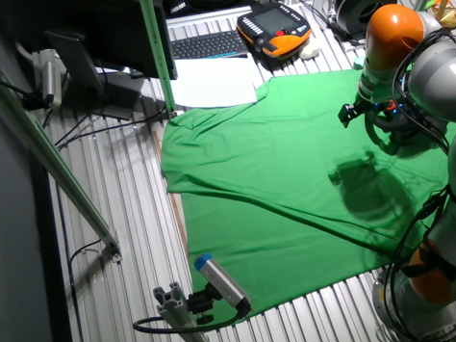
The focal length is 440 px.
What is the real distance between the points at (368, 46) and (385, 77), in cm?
9.1
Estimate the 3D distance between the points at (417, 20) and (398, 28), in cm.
5.7
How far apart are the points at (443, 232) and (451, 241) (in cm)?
2.7
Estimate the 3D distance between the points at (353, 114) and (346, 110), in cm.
4.3
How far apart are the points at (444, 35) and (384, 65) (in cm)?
14.7
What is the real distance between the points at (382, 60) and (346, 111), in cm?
24.3
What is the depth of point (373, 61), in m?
1.04
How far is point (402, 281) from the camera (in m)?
1.01
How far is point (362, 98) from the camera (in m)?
1.20
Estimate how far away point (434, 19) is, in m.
1.00
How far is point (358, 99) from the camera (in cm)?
121.4
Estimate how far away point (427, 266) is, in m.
0.94
